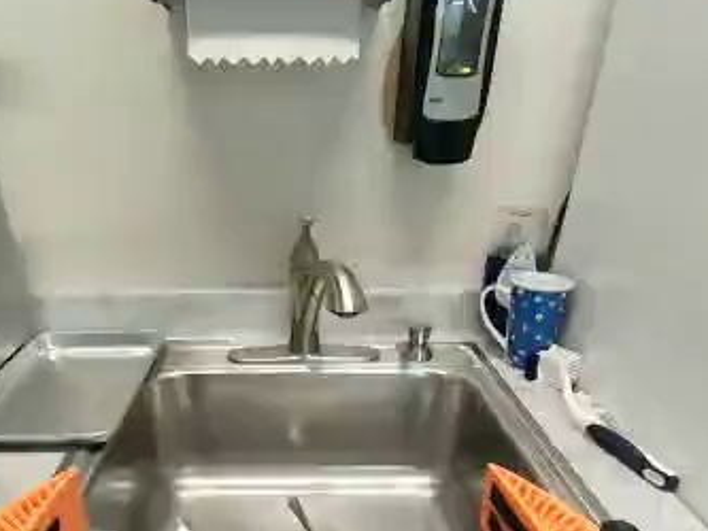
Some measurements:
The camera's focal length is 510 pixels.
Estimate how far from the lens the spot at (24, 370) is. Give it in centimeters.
74.8
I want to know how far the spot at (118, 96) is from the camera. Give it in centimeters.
82.0
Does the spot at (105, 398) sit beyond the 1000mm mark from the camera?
no
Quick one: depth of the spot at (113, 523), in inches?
22.5
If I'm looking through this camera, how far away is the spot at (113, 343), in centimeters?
85.6
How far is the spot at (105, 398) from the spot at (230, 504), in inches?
10.8
